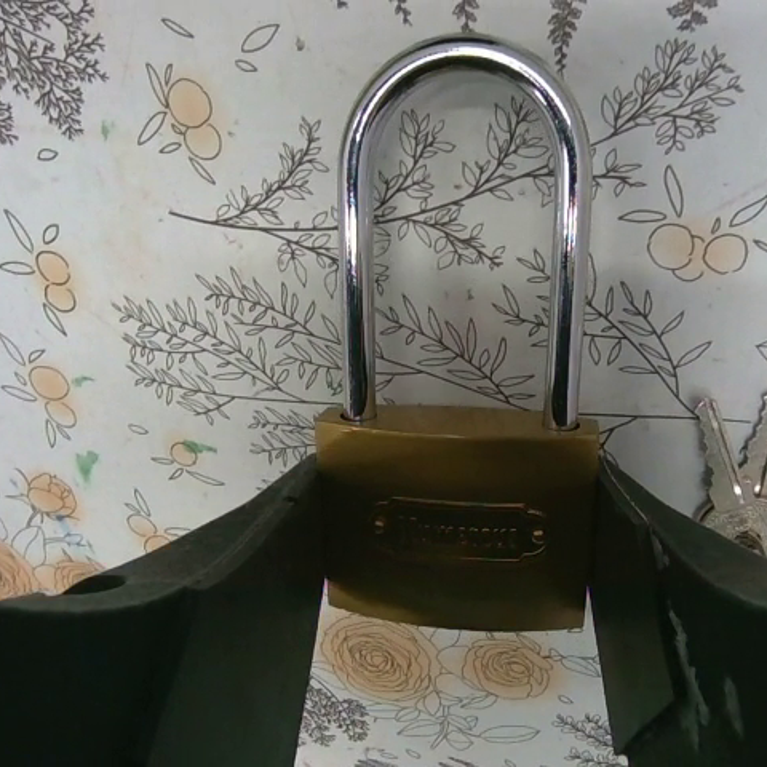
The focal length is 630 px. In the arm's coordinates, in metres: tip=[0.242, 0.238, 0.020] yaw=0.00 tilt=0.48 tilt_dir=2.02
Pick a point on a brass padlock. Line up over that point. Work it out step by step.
Brass padlock: pixel (459, 507)
Where the gripper would land: (459, 471)
Error right in the picture ≈ 0.005 m
Error up in the picture ≈ 0.005 m, after correcting for the viewing angle (in raw pixels, the point is below the landing spot)
Picture right, in the arm's axes = (cos(yaw), sin(yaw)) = (cos(0.00), sin(0.00)) = (1.000, 0.000)
Picture up, in the arm's axes = (-sin(yaw), cos(yaw)) = (0.000, 1.000)
Move = error right × picture right + error up × picture up = 0.005 × (1.000, 0.000) + 0.005 × (0.000, 1.000) = (0.005, 0.005) m
Goal = tip + move = (0.242, 0.238) + (0.005, 0.005) = (0.247, 0.243) m
Length of the move = √(0.005² + 0.005²) = 0.007 m
Lined up to begin with (within 0.02 m)? 0.007 < 0.02, so yes
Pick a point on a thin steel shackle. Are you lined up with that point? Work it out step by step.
Thin steel shackle: pixel (456, 51)
Where the gripper would land: (459, 471)
Error right in the picture ≈ 0.001 m
Error up in the picture ≈ 0.088 m
Picture right, in the arm's axes = (cos(yaw), sin(yaw)) = (cos(0.00), sin(0.00)) = (1.000, 0.000)
Picture up, in the arm's axes = (-sin(yaw), cos(yaw)) = (0.000, 1.000)
Move = error right × picture right + error up × picture up = 0.001 × (1.000, 0.000) + 0.088 × (0.000, 1.000) = (0.001, 0.088) m
Goal = tip + move = (0.242, 0.238) + (0.001, 0.088) = (0.243, 0.326) m
Length of the move = √(0.001² + 0.088²) = 0.088 m
Lined up (within 0.02 m)? 0.088 ≥ 0.02, so no
